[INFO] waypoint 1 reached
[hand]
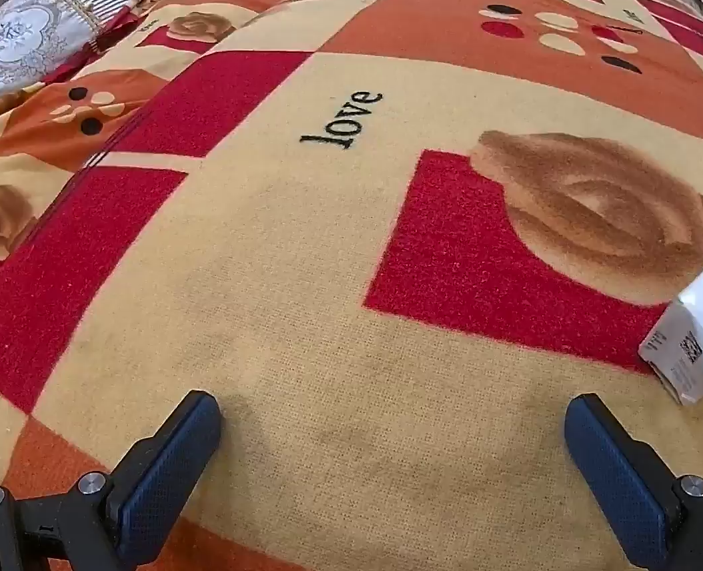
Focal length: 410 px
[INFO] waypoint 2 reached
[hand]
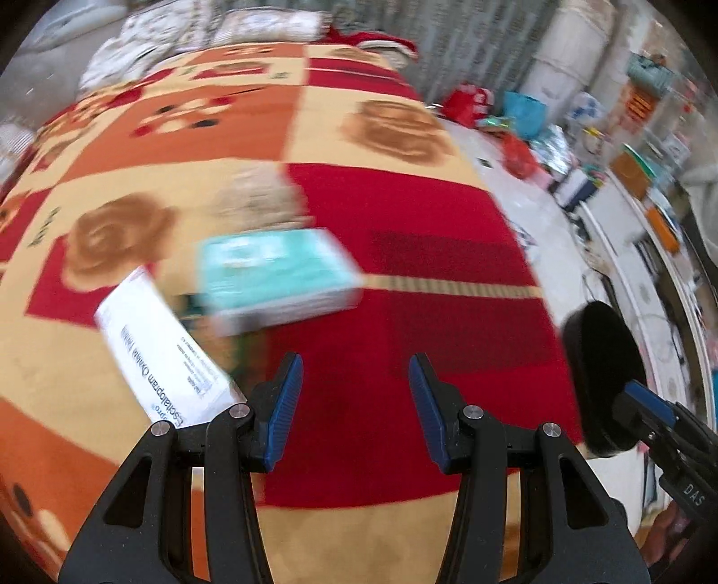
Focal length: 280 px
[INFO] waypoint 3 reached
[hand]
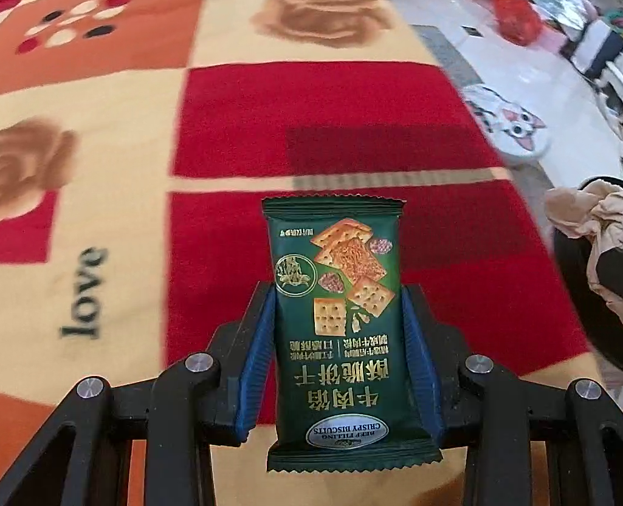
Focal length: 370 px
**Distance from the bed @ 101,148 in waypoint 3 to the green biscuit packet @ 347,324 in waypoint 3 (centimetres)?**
~21.5 centimetres.

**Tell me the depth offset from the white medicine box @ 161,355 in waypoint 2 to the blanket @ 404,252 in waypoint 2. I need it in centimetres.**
~9.8 centimetres.

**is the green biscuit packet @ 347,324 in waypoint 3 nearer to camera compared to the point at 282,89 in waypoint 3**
Yes.

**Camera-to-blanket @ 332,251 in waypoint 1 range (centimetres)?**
~14.4 centimetres.

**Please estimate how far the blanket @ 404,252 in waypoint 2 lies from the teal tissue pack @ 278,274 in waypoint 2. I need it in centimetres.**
~10.3 centimetres.

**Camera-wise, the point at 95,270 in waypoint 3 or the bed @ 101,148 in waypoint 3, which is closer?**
The point at 95,270 in waypoint 3.

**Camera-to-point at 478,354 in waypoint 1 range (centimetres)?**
~11.7 centimetres.

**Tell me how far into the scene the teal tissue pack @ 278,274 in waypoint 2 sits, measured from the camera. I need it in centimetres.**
~12.8 centimetres.

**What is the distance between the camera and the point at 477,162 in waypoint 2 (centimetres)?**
~135.5 centimetres.

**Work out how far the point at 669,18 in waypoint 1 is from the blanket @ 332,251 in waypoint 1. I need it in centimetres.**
~64.5 centimetres.

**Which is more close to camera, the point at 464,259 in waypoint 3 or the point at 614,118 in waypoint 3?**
The point at 464,259 in waypoint 3.

